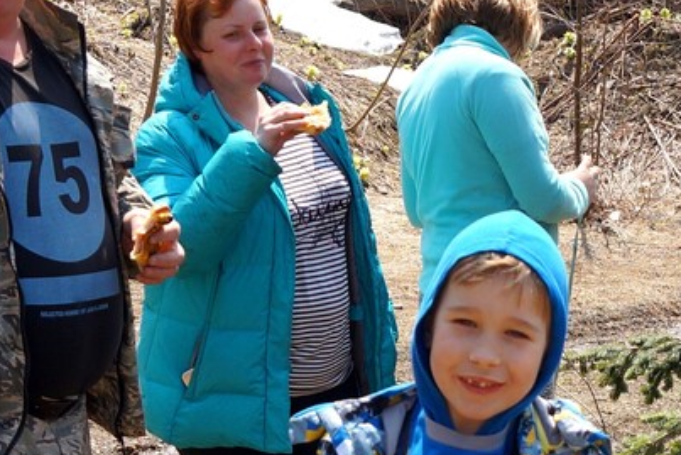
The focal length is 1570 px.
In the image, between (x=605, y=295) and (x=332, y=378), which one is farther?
(x=605, y=295)

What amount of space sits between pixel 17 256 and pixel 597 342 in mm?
5383

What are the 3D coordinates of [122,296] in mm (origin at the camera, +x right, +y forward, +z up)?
(-462, 3302, -147)

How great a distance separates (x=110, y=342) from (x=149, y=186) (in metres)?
0.80

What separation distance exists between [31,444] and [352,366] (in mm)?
1207

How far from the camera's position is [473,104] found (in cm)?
426

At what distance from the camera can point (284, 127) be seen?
3741 mm

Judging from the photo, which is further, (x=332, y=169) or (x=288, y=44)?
(x=288, y=44)

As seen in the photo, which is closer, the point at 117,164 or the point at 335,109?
the point at 117,164

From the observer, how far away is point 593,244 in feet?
32.7

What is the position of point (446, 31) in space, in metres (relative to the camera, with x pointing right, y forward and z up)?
(0.30, 4.54, 0.56)

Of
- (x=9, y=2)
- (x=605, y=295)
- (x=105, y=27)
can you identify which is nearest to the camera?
(x=9, y=2)

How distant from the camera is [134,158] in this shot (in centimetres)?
346

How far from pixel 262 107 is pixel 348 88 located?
7.39m

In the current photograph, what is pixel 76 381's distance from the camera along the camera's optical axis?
3.17 meters

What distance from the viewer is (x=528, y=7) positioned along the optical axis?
4.51 m

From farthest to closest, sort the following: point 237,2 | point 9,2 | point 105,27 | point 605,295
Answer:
point 105,27 → point 605,295 → point 237,2 → point 9,2

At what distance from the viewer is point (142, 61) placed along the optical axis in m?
10.9

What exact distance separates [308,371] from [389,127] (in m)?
7.37

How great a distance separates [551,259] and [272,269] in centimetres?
137

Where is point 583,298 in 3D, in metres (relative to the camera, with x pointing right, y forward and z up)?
(1.33, 8.78, -0.39)

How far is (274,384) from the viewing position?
392cm

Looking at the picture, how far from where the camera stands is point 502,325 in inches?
104
